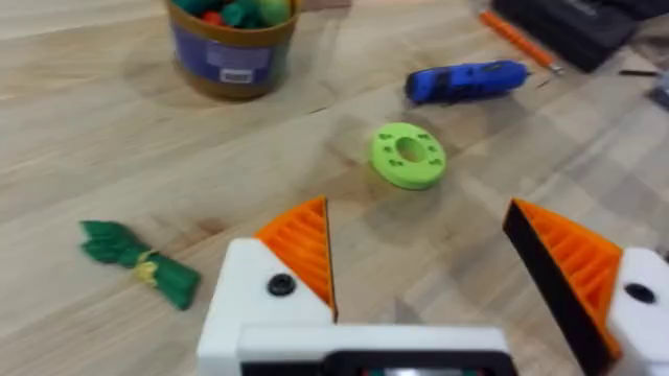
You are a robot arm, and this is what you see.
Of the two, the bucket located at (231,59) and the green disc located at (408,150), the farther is the green disc.
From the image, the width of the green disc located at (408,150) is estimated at 9 centimeters.
